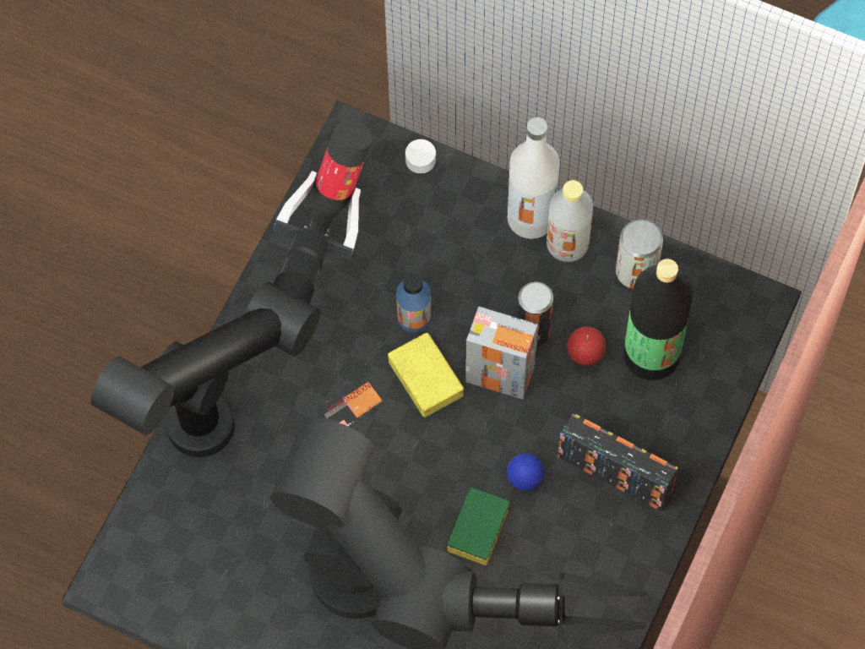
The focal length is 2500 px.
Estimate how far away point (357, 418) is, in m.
3.836
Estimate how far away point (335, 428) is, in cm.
335.0
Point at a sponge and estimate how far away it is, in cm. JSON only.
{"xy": [426, 375], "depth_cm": 382.5}
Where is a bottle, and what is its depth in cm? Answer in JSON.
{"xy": [532, 182], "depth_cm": 378.8}
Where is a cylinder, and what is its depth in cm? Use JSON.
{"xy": [420, 156], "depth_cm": 399.2}
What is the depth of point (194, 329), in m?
4.871
